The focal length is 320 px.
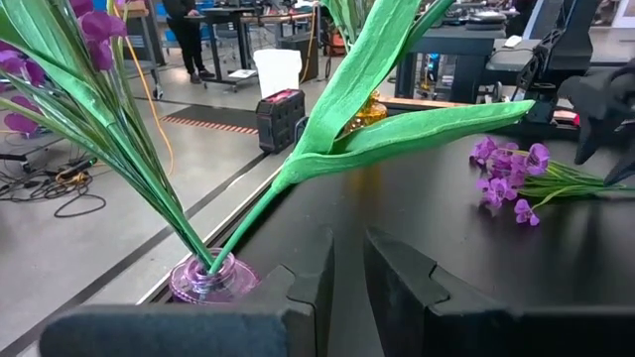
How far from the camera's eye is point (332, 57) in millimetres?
4982

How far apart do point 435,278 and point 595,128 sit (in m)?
0.483

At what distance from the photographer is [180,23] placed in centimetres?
397.6

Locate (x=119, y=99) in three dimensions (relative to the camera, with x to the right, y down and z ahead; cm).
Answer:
(-11.7, -4.8, 18.5)

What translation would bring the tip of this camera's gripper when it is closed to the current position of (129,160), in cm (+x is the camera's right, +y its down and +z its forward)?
(-12.3, -3.2, 7.9)

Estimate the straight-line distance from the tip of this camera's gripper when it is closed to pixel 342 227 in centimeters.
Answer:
27.7

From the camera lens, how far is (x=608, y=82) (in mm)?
348

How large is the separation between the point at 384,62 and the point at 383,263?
6.5cm

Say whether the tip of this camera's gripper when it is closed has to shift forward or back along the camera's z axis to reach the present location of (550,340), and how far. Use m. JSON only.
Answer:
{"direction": "back", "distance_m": 0.074}

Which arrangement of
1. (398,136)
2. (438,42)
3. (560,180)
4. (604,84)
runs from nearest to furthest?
(398,136) → (604,84) → (560,180) → (438,42)

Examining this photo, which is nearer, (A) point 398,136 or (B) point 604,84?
(A) point 398,136

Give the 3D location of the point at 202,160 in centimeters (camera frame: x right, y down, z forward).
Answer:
(-89.6, -16.3, 244.7)

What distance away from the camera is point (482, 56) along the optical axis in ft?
2.972

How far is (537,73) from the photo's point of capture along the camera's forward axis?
22.18 inches

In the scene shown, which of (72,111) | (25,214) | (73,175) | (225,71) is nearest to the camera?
(72,111)

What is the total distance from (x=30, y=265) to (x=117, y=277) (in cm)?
47.3

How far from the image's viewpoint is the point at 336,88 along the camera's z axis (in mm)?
112

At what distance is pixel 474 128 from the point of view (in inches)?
4.32

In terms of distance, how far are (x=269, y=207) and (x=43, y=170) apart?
278.4cm

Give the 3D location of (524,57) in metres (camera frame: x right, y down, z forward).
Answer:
(0.593, -0.362, 0.923)

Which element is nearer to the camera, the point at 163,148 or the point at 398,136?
the point at 398,136

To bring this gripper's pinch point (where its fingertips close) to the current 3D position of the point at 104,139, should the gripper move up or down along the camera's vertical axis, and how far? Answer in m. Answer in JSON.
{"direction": "up", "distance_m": 0.043}

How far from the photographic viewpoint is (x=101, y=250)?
1606mm

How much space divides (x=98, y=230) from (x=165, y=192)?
1.934m

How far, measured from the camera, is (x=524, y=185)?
419 millimetres

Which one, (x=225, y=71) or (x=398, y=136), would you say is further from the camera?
(x=225, y=71)

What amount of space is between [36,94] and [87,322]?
0.651ft
